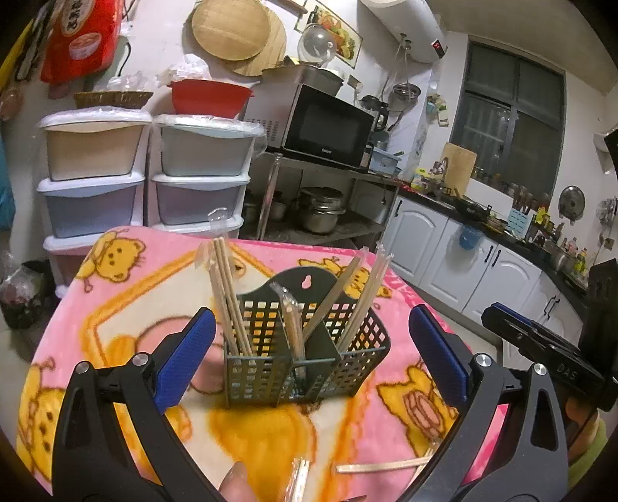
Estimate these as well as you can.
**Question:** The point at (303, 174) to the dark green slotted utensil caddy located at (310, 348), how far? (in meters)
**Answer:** 1.3 m.

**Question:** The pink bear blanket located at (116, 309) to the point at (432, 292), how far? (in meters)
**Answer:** 1.8 m.

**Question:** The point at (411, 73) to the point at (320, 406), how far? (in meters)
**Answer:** 2.4 m.

